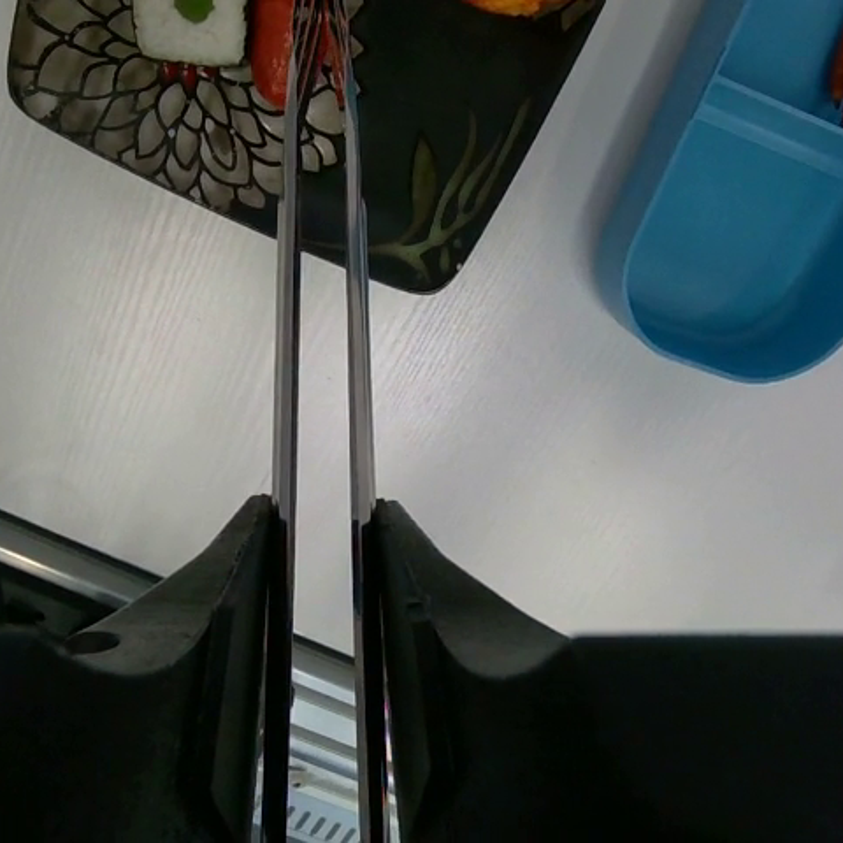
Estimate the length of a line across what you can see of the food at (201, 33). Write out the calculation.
Physical size ≈ 3.9 cm
Endpoints: (136, 33), (244, 33)
Size in pixels = 244 − 136 = 108 px
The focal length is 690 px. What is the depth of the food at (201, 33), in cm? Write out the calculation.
Distance = focal length × physical size ÷ size in pixels = 690 × 3.9 ÷ 108 = 24.9 cm
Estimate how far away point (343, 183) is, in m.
0.280
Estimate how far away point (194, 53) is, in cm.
24.6
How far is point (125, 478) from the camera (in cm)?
34.9
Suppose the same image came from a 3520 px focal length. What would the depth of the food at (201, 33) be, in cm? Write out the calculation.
Distance = focal length × physical size ÷ size in pixels = 3520 × 3.9 ÷ 108 = 127.1 cm
